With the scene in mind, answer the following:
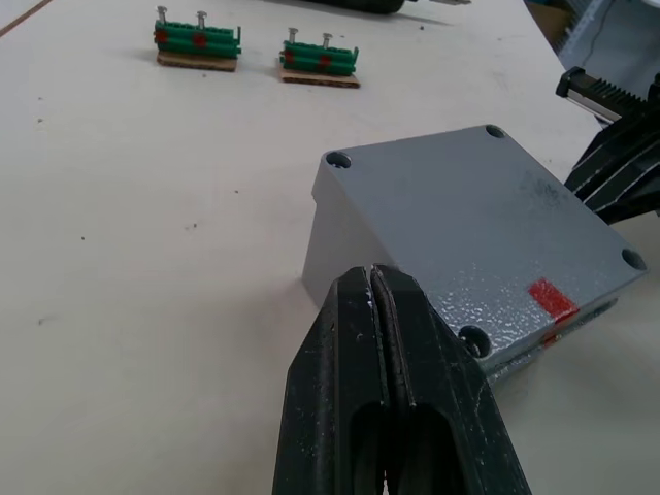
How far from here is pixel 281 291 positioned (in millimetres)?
152

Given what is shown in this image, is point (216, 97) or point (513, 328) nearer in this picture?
point (513, 328)

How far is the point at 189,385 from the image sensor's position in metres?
0.125

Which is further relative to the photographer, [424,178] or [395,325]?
[424,178]

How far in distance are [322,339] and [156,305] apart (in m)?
0.089

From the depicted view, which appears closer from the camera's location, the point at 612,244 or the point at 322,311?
the point at 322,311

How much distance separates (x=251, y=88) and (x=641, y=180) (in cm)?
19.4

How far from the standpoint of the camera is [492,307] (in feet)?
0.325

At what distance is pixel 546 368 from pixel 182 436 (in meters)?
0.133

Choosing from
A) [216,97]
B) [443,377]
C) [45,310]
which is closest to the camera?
[443,377]

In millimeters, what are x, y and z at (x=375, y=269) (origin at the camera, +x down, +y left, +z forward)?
(6, -11, 97)

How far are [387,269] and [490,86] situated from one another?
0.269 metres

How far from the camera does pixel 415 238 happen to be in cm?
10.8

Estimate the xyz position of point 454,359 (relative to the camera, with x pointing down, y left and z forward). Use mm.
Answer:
(18, -20, 66)

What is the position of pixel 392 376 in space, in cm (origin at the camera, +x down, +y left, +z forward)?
(2.0, -1.0, 6.3)

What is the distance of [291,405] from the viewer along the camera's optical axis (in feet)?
0.199

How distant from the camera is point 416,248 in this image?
0.106m

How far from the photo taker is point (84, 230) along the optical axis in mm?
152

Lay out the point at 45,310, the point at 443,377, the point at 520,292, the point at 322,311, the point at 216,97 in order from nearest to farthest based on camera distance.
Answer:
the point at 443,377, the point at 322,311, the point at 520,292, the point at 45,310, the point at 216,97

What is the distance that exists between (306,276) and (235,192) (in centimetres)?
5.7

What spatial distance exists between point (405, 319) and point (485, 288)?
0.039 m

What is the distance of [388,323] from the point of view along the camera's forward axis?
0.244ft

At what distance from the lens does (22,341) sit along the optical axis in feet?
0.405
